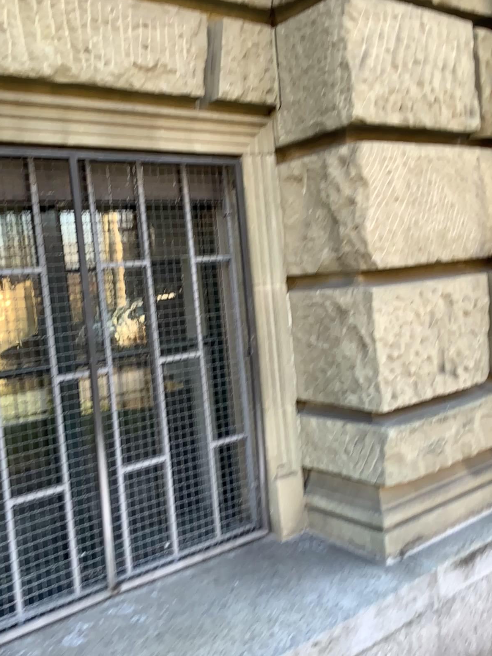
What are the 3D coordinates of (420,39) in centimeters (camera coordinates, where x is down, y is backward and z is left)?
(-109, -244, -65)

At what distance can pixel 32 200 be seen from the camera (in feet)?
6.97

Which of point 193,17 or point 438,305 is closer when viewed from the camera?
point 193,17

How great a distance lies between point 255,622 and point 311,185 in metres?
1.51

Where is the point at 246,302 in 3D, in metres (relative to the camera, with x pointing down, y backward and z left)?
(-0.10, -2.63, 0.00)

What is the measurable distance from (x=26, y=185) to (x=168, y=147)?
515mm

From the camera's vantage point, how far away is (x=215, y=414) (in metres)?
2.61

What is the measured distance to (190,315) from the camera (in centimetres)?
248

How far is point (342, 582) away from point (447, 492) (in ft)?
2.07

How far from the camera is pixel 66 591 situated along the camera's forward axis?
2214mm

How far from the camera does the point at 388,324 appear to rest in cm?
234

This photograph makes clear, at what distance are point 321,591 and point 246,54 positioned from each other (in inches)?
76.1

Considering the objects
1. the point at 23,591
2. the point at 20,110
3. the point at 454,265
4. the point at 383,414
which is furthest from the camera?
the point at 454,265

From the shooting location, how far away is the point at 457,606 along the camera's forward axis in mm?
2416

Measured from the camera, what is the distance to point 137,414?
7.89ft

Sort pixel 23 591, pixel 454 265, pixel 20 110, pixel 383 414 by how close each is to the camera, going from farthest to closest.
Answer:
1. pixel 454 265
2. pixel 383 414
3. pixel 23 591
4. pixel 20 110

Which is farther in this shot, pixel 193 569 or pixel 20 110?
pixel 193 569

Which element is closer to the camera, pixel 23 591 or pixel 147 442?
pixel 23 591

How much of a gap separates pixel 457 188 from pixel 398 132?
1.32 feet

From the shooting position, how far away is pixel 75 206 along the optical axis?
223cm

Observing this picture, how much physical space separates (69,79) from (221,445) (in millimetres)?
1467

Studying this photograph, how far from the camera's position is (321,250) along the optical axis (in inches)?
96.2

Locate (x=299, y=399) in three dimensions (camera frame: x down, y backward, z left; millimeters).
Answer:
(282, -2613, -211)
